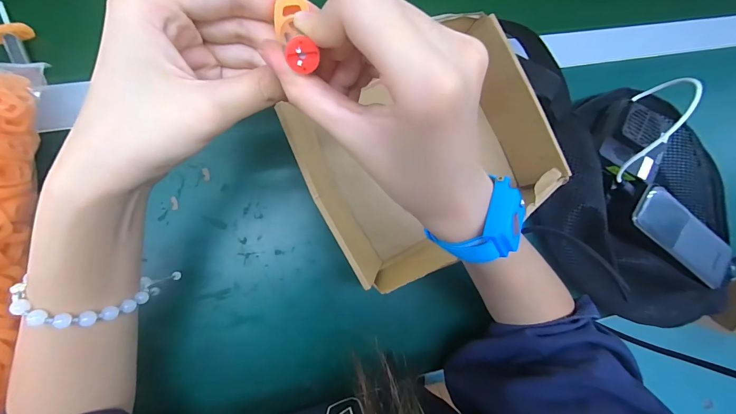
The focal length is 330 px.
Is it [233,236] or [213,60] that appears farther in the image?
[233,236]

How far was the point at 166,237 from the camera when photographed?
1.002ft

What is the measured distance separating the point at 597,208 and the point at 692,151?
0.150 m

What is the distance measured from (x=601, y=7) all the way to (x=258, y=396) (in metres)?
1.340

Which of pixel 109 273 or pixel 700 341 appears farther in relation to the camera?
pixel 700 341

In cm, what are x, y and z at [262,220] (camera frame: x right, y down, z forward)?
(-10.3, 1.3, 32.5)

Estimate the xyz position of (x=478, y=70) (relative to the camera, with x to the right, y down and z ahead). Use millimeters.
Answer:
(41, -50, 123)

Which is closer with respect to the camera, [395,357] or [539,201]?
[395,357]

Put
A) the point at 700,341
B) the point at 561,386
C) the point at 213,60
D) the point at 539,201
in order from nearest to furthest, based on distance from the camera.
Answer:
the point at 213,60
the point at 561,386
the point at 539,201
the point at 700,341

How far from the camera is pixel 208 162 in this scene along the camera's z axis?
31.7 centimetres

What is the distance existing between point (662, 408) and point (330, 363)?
259 millimetres

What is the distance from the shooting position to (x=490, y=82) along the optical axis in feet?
1.129

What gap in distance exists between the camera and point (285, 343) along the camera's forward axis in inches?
12.86

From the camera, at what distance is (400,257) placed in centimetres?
33.5

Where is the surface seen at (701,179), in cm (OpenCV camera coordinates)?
(37.1, -3.1, 37.0)

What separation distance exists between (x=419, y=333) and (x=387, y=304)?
4.4cm

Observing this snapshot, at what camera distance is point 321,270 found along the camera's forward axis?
0.329m

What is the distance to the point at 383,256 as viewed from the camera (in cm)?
33.9

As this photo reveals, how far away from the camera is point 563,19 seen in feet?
3.692

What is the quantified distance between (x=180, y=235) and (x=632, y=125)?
0.471 meters

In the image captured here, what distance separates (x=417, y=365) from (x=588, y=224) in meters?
0.228

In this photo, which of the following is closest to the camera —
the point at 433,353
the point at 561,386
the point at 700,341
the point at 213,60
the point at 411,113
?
the point at 411,113

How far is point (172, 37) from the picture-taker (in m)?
0.148
